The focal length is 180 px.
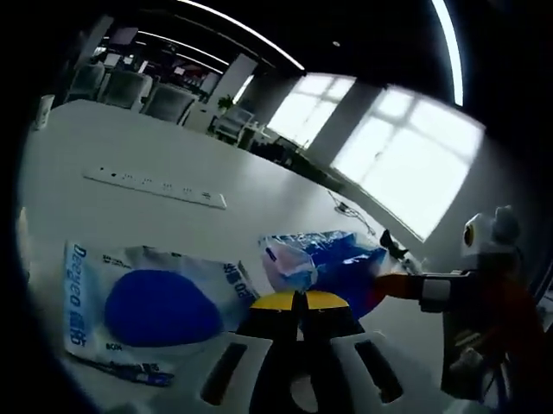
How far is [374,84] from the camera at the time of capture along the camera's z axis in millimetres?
2325

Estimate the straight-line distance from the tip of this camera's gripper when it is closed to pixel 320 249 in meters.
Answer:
0.048

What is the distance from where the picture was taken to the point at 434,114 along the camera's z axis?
1.669 metres

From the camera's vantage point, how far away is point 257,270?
0.249 meters

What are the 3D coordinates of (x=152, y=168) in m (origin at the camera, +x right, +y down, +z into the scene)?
(-0.288, -0.090, 0.280)

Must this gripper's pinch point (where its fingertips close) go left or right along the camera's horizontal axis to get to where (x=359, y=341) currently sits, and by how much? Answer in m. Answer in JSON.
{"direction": "right", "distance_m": 0.028}

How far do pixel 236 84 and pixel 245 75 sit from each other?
0.401 metres

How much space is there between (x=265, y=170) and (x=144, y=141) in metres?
0.521

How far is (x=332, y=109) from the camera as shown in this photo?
2895mm

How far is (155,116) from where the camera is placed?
985 mm

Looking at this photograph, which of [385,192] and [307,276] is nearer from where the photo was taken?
[307,276]

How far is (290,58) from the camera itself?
117.33 inches

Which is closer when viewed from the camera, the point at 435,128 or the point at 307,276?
the point at 307,276

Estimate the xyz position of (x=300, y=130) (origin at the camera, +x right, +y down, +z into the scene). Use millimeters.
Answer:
(110, -1605, 3324)

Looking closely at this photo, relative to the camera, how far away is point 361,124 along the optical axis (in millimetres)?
2443

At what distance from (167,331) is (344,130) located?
118.75 inches

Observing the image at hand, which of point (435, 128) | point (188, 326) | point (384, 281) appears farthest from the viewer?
point (435, 128)

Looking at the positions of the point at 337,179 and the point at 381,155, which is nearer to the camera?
the point at 381,155

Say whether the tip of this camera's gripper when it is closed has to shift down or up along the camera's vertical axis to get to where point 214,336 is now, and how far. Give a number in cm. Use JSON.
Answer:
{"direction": "down", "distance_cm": 6.0}

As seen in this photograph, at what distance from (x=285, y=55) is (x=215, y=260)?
4444 millimetres

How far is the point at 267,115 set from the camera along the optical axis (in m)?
4.108

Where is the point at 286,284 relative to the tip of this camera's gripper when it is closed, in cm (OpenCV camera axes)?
(-0.3, 0.2, 0.4)

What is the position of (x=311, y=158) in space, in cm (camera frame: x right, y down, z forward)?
(28.3, -91.7, 297.6)

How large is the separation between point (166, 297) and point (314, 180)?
2274 millimetres

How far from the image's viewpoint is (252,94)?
494.0 centimetres

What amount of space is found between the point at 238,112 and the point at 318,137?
1.423m

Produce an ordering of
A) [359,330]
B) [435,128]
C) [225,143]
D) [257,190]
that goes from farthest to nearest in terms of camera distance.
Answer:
[435,128]
[225,143]
[257,190]
[359,330]
